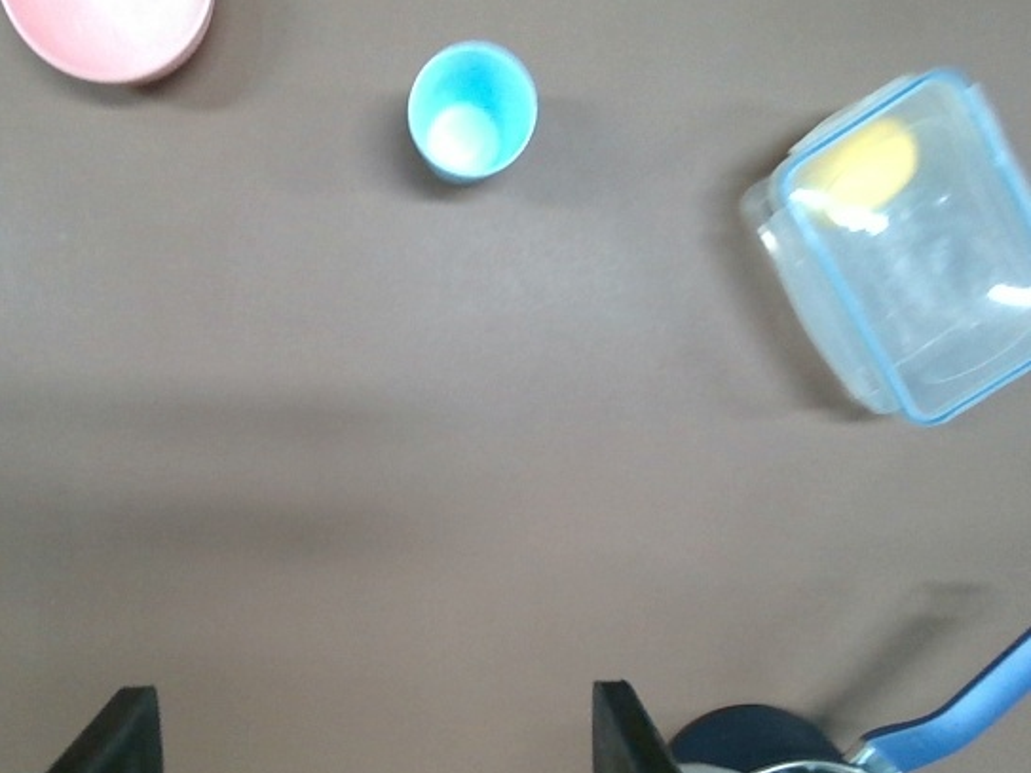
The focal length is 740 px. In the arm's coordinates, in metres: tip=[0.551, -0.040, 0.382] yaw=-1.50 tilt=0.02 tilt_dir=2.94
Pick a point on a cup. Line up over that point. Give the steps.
Cup: at (471, 107)
Where the gripper would land: (410, 436)
Offset right in the picture: about 0.047 m
Offset up in the picture: about 0.232 m
Picture right, in the arm's axes = (cos(yaw), sin(yaw)) = (cos(-1.50), sin(-1.50)) = (0.071, -0.997)
Picture up, in the arm's axes = (-sin(yaw), cos(yaw)) = (0.997, 0.071)
Move = offset right * picture right + offset up * picture up = 0.047 * (0.071, -0.997) + 0.232 * (0.997, 0.071) = (0.235, -0.030) m
New position = tip + move = (0.551, -0.040) + (0.235, -0.030) = (0.786, -0.070) m
Length of the move = sqrt(0.235^2 + (-0.030)^2) = 0.237 m
Lined up to begin with (within 0.02 m)? 0.237 >= 0.02, so no
